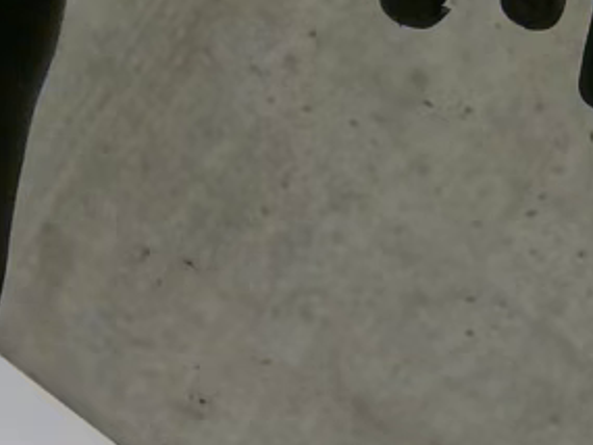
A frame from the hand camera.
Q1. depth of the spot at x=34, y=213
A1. 733 mm

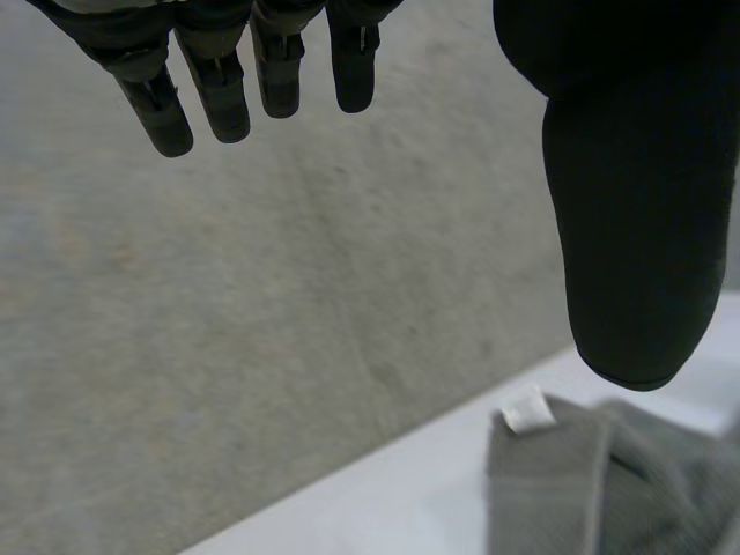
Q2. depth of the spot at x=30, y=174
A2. 566 mm

